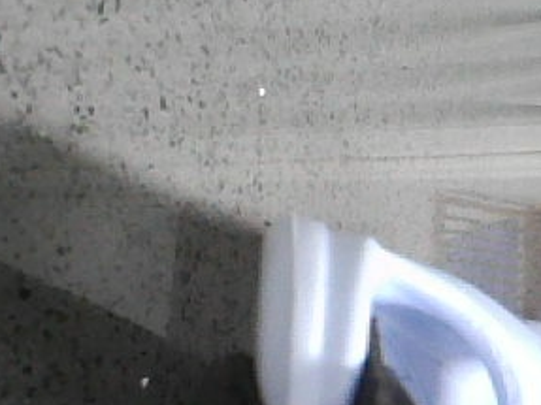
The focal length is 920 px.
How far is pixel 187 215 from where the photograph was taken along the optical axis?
21.4cm

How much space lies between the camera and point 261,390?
0.378 ft

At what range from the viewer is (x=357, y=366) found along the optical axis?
0.117 m

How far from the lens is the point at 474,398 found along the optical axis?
7.63 inches

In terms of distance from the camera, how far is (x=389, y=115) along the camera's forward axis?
35.9 centimetres

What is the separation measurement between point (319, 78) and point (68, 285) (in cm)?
14.2

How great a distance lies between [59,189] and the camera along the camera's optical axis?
17.1 cm

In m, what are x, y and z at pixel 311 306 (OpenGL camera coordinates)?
(0.005, -0.013, -0.119)

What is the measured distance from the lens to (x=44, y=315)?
0.166 metres

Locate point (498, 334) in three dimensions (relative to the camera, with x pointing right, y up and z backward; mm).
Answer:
(40, -23, -162)

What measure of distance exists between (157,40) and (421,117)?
0.219 metres

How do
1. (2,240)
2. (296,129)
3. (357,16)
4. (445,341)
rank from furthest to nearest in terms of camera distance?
(357,16) > (296,129) > (445,341) > (2,240)

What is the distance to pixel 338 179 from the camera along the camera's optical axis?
0.305 m

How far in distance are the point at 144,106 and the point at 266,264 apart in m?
0.080

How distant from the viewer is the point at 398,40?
1.229 ft

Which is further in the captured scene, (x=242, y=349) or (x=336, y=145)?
(x=336, y=145)

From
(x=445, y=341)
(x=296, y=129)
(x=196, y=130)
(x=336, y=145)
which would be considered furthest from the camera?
(x=336, y=145)

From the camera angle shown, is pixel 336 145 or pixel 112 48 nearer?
pixel 112 48

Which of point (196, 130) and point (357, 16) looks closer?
point (196, 130)

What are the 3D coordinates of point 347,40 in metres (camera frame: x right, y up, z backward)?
(0.027, 0.056, -0.317)

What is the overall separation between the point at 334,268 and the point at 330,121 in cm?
18.1

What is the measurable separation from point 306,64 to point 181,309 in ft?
0.334
